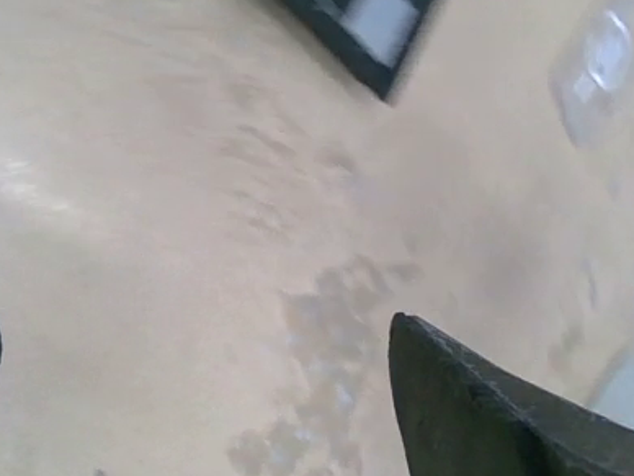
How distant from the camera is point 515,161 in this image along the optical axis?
0.523m

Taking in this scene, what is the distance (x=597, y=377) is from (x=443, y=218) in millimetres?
326

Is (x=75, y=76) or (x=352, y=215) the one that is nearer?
(x=75, y=76)

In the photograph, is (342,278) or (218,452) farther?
(342,278)

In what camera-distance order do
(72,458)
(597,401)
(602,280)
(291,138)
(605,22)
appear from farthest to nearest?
(597,401), (602,280), (605,22), (291,138), (72,458)

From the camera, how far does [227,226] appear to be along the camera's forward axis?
0.352 m

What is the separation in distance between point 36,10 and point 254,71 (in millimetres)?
112

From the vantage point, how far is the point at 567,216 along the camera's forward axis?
1.957 ft

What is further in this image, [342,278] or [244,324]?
[342,278]

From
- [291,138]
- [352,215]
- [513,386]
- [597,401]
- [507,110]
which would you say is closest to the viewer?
[513,386]

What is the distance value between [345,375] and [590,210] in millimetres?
297

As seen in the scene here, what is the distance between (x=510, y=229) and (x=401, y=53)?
208mm

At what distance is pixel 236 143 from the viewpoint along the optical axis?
34.3 centimetres

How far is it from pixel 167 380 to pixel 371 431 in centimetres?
17.8

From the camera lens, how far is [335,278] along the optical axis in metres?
0.416

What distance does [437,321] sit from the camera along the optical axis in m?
0.500

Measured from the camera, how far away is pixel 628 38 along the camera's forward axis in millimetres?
599

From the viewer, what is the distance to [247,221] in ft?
1.182

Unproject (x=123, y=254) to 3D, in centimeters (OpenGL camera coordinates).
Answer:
(-8.9, -0.7, -31.3)

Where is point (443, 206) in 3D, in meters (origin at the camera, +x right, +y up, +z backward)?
(0.081, 0.021, -0.474)

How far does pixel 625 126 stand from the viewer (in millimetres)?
632

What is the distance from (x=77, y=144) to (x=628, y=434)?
9.71 inches

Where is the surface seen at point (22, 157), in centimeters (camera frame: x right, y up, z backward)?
(-11.9, 3.2, -27.0)
